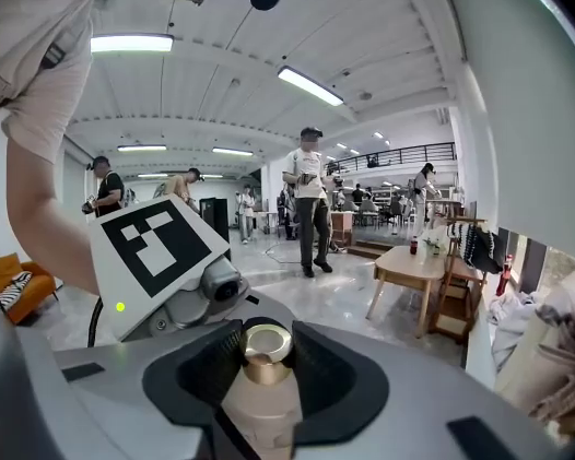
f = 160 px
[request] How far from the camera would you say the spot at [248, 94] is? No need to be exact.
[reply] Around 240 centimeters
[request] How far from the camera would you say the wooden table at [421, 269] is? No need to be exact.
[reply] Around 97 centimeters
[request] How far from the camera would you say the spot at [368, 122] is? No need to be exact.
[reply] Around 300 centimeters
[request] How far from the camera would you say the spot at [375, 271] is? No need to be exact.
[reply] Around 117 centimeters
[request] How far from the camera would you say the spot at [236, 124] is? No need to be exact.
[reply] Around 337 centimeters
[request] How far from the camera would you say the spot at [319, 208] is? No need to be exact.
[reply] Around 208 centimeters
